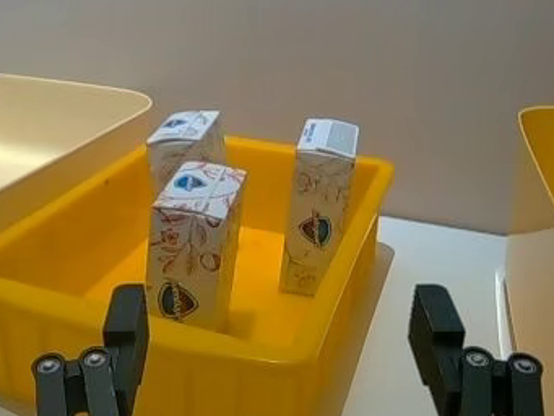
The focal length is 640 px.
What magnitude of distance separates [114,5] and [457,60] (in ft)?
0.948

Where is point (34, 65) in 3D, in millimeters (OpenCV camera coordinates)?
(-231, -136, 591)

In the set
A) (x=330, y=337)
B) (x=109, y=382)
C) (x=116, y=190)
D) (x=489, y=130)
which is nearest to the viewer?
(x=109, y=382)

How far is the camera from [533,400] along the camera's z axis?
0.473ft

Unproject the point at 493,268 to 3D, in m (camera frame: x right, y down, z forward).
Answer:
(0.153, 0.043, 0.465)

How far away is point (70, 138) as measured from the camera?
59.2 centimetres

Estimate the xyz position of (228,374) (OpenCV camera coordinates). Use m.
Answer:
(-0.020, 0.067, 0.258)

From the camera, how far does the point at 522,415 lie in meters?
0.141

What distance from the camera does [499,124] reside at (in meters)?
0.482

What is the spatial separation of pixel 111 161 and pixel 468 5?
28.3cm

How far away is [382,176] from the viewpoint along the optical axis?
425 mm

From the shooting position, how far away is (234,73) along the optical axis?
53.0 centimetres

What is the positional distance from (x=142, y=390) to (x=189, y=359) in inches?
1.67

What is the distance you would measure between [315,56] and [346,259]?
0.231 m

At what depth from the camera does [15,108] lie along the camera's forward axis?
1.976 ft

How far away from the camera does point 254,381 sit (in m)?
0.258

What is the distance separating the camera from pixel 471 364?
15.1 centimetres

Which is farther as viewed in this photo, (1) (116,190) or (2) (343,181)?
(1) (116,190)

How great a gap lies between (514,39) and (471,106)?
5.6 centimetres

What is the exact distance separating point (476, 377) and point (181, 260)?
0.573ft

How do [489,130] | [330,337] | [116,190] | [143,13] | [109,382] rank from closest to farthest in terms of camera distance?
[109,382] → [330,337] → [116,190] → [489,130] → [143,13]

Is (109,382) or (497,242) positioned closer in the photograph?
(109,382)

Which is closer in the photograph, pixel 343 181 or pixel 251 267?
pixel 343 181
